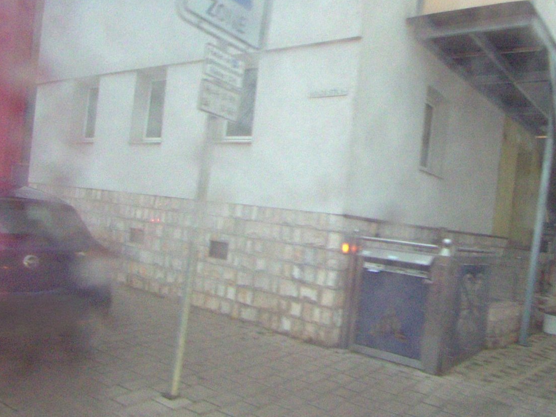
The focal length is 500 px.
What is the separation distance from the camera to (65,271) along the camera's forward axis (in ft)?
14.1

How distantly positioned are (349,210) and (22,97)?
8930 mm

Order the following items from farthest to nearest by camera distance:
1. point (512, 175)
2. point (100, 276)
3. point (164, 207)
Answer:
point (512, 175), point (164, 207), point (100, 276)

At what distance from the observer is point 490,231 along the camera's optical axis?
9212 millimetres

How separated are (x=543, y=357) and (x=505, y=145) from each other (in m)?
4.62

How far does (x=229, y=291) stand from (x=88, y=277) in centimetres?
243

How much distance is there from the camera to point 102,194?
899 centimetres

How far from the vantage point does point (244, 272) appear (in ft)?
21.5

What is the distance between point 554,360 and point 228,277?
4521 millimetres

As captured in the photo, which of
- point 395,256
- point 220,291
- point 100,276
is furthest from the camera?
point 220,291

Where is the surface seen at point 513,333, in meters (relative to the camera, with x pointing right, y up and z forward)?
(3.40, -1.73, 6.76)

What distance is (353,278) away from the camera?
5.63 meters

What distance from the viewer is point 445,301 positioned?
4.86 meters

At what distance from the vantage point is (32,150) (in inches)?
424

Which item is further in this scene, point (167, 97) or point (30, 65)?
point (30, 65)

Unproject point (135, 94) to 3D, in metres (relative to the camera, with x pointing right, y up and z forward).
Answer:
(-2.30, 1.78, 8.60)

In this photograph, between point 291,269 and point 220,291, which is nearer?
point 291,269

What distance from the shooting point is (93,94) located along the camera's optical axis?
10116 mm

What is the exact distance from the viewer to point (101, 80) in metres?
9.27

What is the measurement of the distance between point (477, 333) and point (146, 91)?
21.0ft

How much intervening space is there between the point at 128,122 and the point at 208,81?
5335mm

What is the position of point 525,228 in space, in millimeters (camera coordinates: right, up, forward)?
(5726, -429, 10931)

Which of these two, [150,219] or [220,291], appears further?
[150,219]
